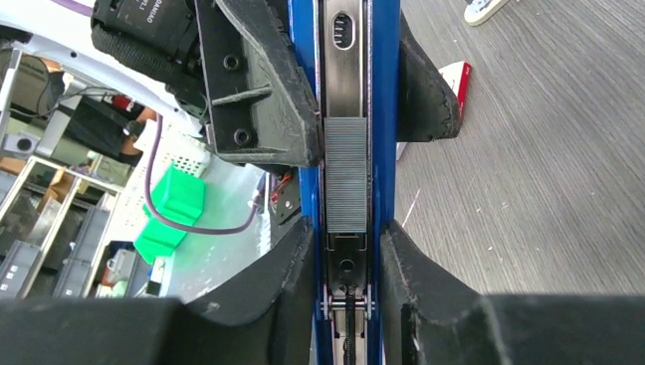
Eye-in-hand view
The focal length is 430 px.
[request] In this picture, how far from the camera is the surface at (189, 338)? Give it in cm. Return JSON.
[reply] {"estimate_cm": 4.1}
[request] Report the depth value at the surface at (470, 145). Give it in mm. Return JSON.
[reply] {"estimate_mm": 361}
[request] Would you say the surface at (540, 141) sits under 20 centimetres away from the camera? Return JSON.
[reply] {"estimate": false}
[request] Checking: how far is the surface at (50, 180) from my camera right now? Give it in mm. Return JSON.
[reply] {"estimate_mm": 4169}
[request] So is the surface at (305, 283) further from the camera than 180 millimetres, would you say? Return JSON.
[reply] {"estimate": false}
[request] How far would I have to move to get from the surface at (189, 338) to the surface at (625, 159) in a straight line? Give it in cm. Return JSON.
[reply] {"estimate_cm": 28.7}
